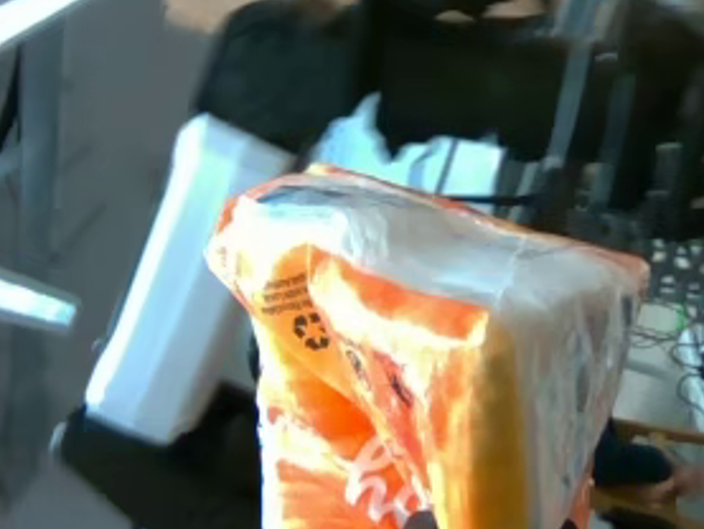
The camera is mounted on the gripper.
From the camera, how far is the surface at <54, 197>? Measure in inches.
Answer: Around 192.2 inches
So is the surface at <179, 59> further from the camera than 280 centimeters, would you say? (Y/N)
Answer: Y
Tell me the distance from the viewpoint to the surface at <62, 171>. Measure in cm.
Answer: Around 487.1 centimeters
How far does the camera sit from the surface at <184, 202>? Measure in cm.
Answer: Around 40.9 centimeters
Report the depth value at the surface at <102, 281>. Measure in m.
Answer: Around 5.227 meters
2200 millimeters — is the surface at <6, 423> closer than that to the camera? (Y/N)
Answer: N
